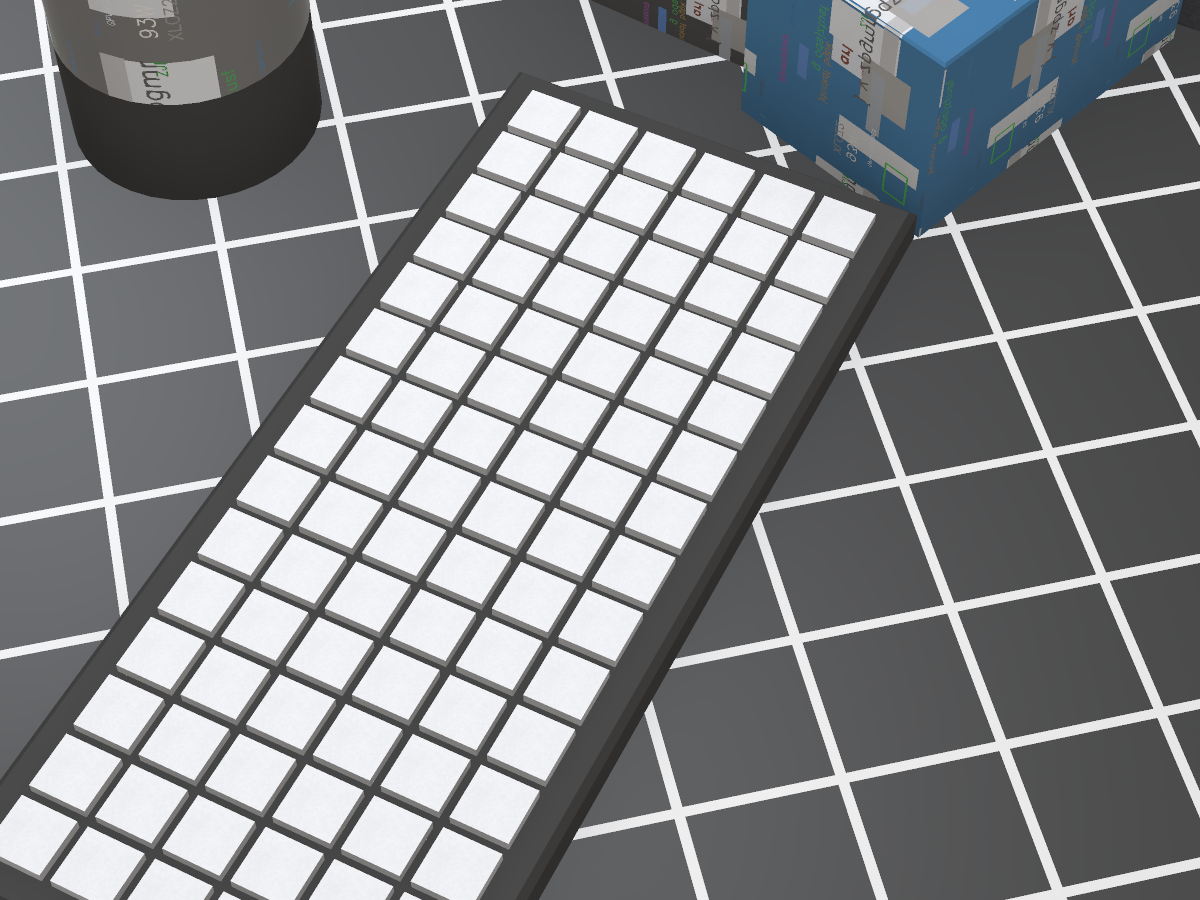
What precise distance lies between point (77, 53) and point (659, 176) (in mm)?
169

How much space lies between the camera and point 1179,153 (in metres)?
0.742

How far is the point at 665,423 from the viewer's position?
660 mm

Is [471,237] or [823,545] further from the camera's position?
[471,237]

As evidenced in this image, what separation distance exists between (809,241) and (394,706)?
19.1cm

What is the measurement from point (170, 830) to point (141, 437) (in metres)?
0.131

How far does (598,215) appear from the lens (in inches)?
27.80

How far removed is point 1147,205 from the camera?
2.394ft

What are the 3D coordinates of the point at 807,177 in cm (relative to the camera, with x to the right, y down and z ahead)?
(6.1, -8.0, 71.7)

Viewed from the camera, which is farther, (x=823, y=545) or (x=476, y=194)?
(x=476, y=194)

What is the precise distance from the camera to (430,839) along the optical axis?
1.931 ft

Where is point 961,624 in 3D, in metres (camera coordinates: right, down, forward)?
(0.094, 0.046, 0.642)

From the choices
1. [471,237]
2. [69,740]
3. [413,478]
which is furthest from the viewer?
[471,237]

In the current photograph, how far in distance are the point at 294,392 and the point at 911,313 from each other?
178mm

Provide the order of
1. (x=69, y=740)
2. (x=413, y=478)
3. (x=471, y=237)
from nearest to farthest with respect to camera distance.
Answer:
(x=69, y=740), (x=413, y=478), (x=471, y=237)

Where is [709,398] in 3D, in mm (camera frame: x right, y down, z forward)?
(30, -14, 665)

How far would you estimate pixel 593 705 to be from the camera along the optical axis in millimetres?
611

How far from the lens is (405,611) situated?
2.058 ft

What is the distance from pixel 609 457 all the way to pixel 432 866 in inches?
5.06

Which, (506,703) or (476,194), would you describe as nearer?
(506,703)

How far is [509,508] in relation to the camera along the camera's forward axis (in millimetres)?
643

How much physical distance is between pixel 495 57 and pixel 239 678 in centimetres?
24.4

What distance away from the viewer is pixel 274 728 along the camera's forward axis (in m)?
0.603
